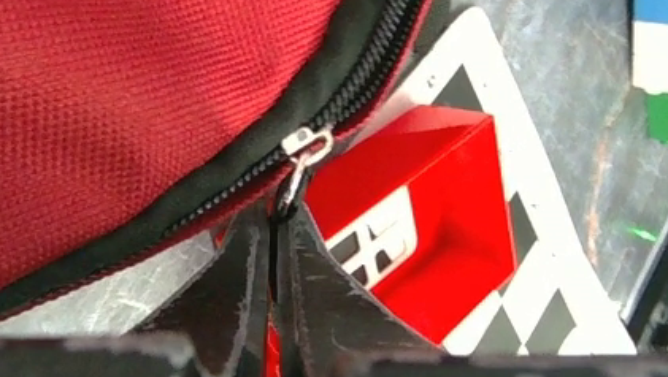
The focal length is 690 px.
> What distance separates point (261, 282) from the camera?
Around 9.9 centimetres
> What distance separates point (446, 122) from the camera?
Around 23.2 centimetres
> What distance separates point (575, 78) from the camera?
Around 33.6 centimetres
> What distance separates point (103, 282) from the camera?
Around 18.0 centimetres
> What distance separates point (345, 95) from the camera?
Around 14.0 centimetres
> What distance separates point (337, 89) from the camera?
Around 13.9 centimetres
